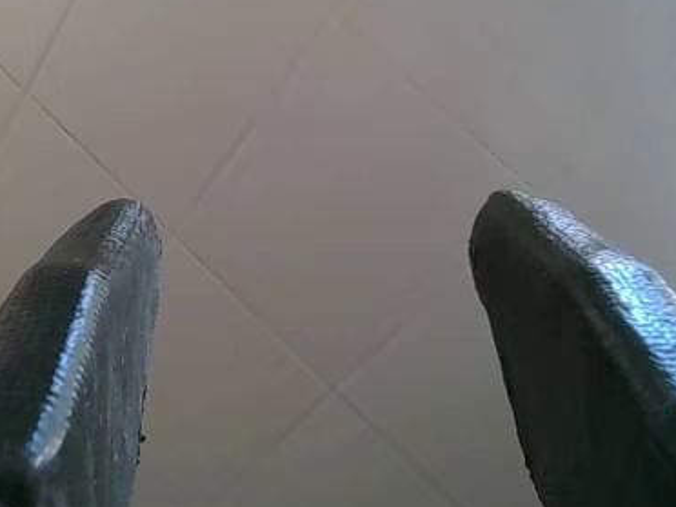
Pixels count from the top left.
Tell me whether pixel (669, 369) is closer to the camera than pixel (289, 389). Write 1 for yes and 0 for no. -> 1
How far from the camera would you say pixel (566, 75) is? Round it. -> Roughly 48 cm.
How far does the camera sit from pixel (395, 386)? Round it. -> Estimated at 61 cm.
What's the camera depth reading for pixel (626, 300)? Round it. -> 7 cm or so.
depth of pixel (460, 97)
Round it. -> It's roughly 51 cm from the lens.
Could you tell me how far apart pixel (460, 97) and pixel (395, 386) really are? Round it. -> I'd say 24 cm.
